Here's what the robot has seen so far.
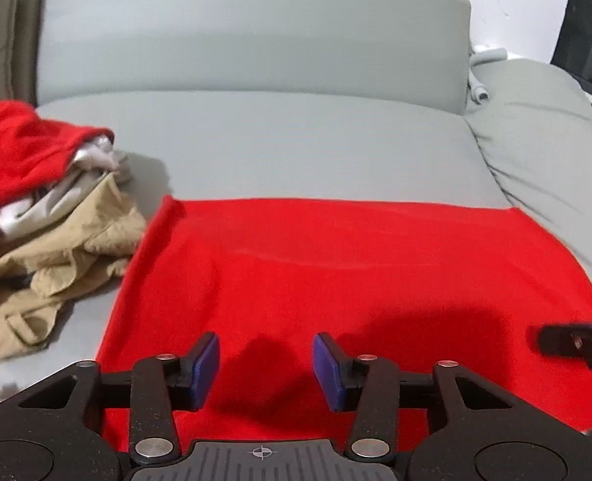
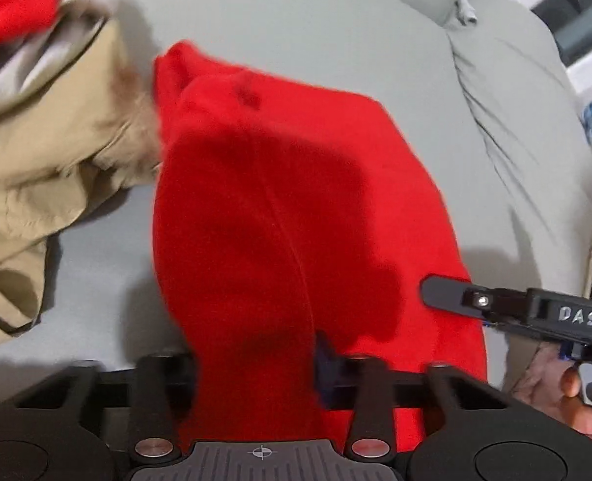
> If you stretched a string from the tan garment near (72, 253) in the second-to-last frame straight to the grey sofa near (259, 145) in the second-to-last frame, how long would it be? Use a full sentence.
The Euclidean distance from the tan garment near (72, 253) in the second-to-last frame to the grey sofa near (259, 145) in the second-to-last frame measures 29.2 cm.
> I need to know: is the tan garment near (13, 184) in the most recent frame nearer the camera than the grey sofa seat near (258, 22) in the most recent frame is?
yes
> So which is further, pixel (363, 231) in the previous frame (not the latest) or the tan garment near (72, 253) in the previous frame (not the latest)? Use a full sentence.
Of pixel (363, 231) in the previous frame (not the latest) and the tan garment near (72, 253) in the previous frame (not the latest), the one sitting further away is pixel (363, 231) in the previous frame (not the latest).
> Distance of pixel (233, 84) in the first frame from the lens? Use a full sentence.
The z-distance from the camera to pixel (233, 84) in the first frame is 61.2 cm.
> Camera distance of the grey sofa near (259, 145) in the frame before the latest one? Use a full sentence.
The grey sofa near (259, 145) in the frame before the latest one appears at a camera distance of 44.7 cm.
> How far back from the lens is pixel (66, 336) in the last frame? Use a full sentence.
Pixel (66, 336) in the last frame appears at a camera distance of 13.6 cm.
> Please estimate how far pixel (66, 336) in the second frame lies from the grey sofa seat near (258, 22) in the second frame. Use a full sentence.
As the crow flies, pixel (66, 336) in the second frame to the grey sofa seat near (258, 22) in the second frame is 31.9 cm.
